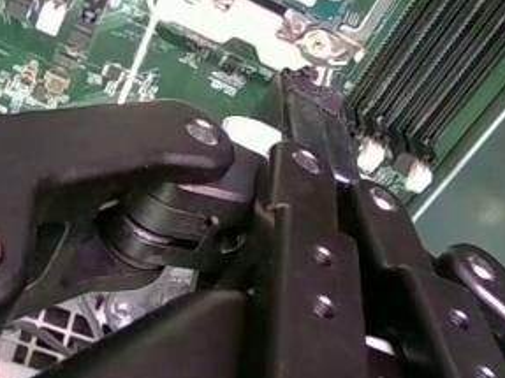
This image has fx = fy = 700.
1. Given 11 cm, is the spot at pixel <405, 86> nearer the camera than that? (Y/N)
N
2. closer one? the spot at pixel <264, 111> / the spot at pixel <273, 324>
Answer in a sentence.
From the camera's viewpoint, the closer of the spot at pixel <264, 111> and the spot at pixel <273, 324> is the spot at pixel <273, 324>.
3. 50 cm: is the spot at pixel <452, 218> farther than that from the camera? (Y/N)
N
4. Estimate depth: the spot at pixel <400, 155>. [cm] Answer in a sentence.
The distance between the lens and the spot at pixel <400, 155> is 24.0 cm.
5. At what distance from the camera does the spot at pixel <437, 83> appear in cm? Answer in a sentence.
The distance from the camera to the spot at pixel <437, 83> is 23.6 cm.
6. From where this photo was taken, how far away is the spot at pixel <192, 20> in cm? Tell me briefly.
The depth of the spot at pixel <192, 20> is 21.7 cm.
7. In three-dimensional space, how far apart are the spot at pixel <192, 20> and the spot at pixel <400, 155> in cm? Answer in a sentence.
Going straight from the spot at pixel <192, 20> to the spot at pixel <400, 155> covers 8.4 cm.
